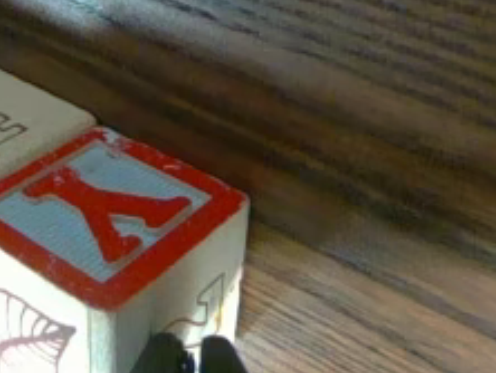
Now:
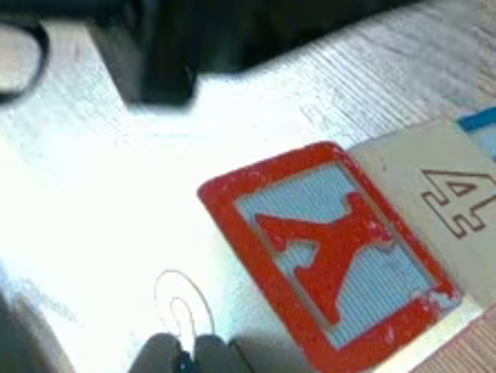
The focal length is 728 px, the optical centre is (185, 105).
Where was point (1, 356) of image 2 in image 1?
out of view
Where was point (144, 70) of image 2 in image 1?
moved
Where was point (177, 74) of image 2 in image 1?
moved
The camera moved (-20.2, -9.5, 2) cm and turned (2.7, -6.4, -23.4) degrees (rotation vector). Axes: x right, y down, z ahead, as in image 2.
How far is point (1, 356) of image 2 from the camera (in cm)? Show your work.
Same point in image 1: out of view, so can't triangulate
Depth ≈ 47.2 cm
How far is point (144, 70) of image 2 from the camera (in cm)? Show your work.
Same point in image 1: it moved, so can't triangulate
Depth ≈ 14.3 cm
